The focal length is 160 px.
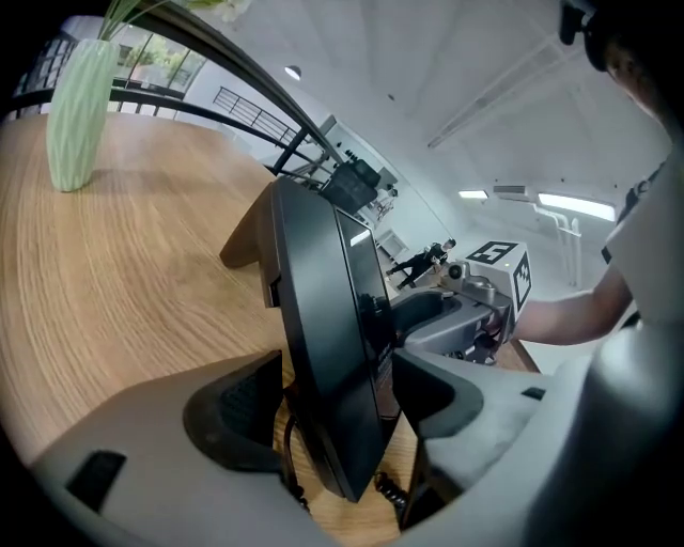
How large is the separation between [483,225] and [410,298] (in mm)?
5761

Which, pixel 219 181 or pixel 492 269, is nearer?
pixel 492 269

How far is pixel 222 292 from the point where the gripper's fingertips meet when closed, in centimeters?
11.2

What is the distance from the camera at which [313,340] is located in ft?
0.211

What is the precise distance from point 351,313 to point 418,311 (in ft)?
0.422

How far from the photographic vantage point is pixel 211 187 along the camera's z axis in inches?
6.94

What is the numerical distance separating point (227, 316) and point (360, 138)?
19.178ft

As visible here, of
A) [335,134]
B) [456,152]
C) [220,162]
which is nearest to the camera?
[220,162]

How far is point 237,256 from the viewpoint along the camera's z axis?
0.117 m

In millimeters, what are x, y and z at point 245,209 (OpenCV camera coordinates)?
(-139, -94, 205)

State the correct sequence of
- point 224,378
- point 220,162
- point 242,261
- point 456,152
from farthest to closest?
1. point 456,152
2. point 220,162
3. point 242,261
4. point 224,378

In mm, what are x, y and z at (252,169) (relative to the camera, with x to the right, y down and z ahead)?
(-212, -254, 319)

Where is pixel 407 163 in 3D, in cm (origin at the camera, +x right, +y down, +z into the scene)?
(192.9, -321.9, 395.7)

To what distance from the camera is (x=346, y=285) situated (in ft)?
0.312

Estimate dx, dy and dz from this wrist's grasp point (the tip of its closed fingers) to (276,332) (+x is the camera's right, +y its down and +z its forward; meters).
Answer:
(-0.064, -0.003, 0.019)

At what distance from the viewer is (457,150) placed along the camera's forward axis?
108.64 inches

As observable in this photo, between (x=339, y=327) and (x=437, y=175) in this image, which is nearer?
(x=339, y=327)

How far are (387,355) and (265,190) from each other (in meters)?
0.145

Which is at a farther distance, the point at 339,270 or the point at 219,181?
the point at 219,181

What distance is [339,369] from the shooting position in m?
0.079

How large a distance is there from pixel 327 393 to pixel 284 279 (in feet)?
0.222

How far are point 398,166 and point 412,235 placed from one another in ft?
7.063

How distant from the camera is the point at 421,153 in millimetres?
3719

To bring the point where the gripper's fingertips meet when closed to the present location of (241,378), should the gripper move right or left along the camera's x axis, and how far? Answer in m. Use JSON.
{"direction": "left", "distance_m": 0.056}

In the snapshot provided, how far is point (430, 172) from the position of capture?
12.903ft

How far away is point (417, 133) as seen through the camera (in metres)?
3.470

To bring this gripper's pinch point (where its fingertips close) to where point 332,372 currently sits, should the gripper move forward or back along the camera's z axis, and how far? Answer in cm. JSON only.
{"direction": "back", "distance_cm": 3.4}
